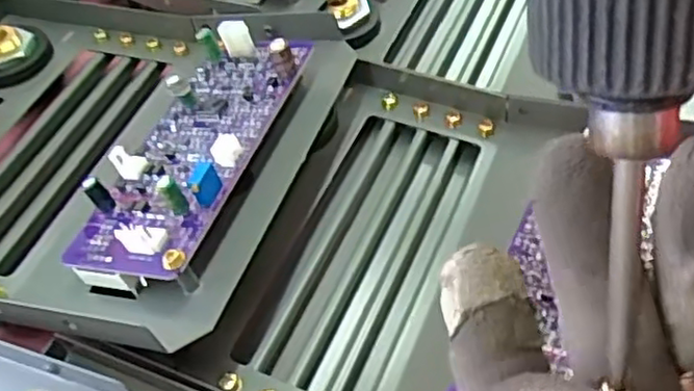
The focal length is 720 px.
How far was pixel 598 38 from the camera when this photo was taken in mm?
91

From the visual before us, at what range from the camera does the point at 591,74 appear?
94 mm

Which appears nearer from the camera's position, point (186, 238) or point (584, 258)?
point (584, 258)

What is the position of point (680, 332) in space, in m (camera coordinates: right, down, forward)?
(0.063, 0.026, 0.135)

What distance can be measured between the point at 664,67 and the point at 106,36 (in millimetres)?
296

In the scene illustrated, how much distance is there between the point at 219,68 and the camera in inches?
11.06

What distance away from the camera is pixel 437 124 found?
29.5 cm

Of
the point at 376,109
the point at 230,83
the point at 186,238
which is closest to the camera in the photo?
the point at 186,238

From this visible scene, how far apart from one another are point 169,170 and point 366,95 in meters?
0.097

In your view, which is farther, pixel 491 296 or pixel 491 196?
pixel 491 196

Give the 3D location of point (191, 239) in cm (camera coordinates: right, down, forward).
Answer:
(-4.7, 1.4, 22.0)

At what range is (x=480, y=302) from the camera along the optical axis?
154 millimetres

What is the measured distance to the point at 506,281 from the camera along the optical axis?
0.509 feet

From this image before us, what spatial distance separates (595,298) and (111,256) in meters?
0.147

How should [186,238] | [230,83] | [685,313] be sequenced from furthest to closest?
1. [230,83]
2. [186,238]
3. [685,313]

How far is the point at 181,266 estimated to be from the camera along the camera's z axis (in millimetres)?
212

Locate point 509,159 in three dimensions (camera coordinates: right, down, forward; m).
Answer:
(0.065, -0.014, 0.287)

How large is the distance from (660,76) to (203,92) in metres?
0.206

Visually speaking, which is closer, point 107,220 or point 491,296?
point 491,296

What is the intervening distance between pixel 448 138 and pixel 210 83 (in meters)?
0.097

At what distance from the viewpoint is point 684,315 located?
13.4 cm

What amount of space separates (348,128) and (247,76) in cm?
4.9

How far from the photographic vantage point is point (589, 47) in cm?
9.3
